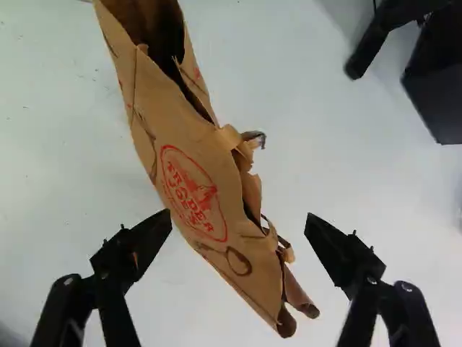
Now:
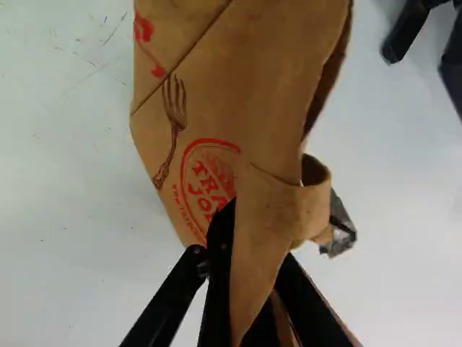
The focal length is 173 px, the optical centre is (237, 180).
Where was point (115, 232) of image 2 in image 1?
[124, 217]
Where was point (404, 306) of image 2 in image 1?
hidden
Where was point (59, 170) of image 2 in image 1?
[82, 169]
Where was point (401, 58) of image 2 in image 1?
[361, 75]
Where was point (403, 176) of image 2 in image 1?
[368, 174]
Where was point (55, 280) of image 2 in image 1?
[76, 255]
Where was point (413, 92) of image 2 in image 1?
[376, 103]
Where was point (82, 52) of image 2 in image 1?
[100, 79]
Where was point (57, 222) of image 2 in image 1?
[79, 209]
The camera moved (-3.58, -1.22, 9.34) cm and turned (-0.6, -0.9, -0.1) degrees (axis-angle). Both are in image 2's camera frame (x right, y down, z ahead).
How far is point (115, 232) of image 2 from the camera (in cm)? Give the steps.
Match in image 1: (124, 217)
Lens distortion: small
Without the rotation = (124, 217) rotated by (0.6, 0.9, 0.1) degrees = (128, 215)
Parallax in y = 215 - 232 = -17 px
Pixels from centre = 215 - 180 = 35 px
Depth = (focal length * move down - pixels from centre * move ahead) / parallax = (173 * (-1.22) - 35 * 9.34) / (-17) = (-211.06 - 326.9) / (-17) = -537.96 / (-17) = 31.6 cm
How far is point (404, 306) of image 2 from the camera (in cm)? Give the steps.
Match in image 1: hidden, so can't triangulate
Depth by eye ~ 68.5 cm
